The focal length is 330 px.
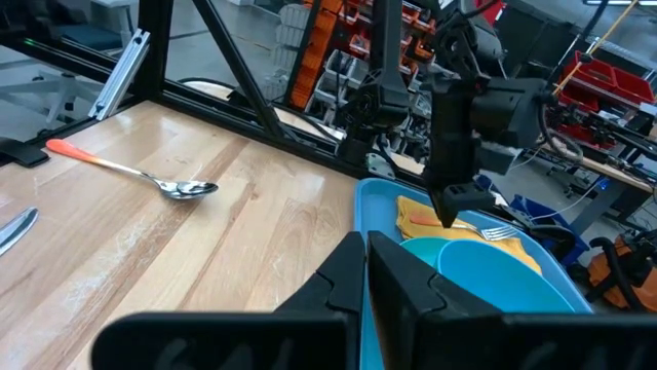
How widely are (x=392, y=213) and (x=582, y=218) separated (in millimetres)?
2974

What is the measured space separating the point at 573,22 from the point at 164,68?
4640 millimetres

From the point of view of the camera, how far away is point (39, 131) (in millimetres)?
1653

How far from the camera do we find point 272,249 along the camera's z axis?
374mm

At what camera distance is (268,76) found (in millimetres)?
2700

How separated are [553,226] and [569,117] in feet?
9.359

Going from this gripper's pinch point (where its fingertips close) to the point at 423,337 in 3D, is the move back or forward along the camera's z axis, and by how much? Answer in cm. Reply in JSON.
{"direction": "back", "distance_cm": 5.1}

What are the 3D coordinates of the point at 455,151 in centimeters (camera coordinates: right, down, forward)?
(16.1, -4.6, 42.9)

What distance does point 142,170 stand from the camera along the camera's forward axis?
1.320 feet

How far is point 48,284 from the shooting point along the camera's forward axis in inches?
10.02

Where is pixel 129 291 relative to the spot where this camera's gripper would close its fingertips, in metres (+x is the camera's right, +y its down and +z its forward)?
(-0.176, 0.067, 0.164)

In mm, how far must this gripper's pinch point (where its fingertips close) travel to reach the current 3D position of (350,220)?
368

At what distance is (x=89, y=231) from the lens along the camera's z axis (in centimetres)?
30.6

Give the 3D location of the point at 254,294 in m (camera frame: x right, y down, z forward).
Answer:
(-0.072, 0.101, 0.315)

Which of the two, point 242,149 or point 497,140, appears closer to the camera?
point 497,140

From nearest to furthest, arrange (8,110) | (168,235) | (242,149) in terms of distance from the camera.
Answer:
(168,235)
(242,149)
(8,110)

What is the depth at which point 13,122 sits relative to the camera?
1.633m

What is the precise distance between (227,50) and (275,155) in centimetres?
17.4

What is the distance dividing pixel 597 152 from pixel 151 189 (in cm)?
288.2

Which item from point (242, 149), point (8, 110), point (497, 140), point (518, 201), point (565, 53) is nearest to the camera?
point (497, 140)

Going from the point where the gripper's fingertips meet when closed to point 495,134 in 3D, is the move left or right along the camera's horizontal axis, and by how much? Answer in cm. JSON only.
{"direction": "right", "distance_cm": 17.7}

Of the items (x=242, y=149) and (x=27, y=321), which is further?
(x=242, y=149)

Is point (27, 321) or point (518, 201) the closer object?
point (27, 321)

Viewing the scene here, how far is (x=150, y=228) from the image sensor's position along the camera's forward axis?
0.335 m

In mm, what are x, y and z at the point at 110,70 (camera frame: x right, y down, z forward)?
(-365, -194, 548)

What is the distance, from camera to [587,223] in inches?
106.94

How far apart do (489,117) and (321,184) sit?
0.257 metres
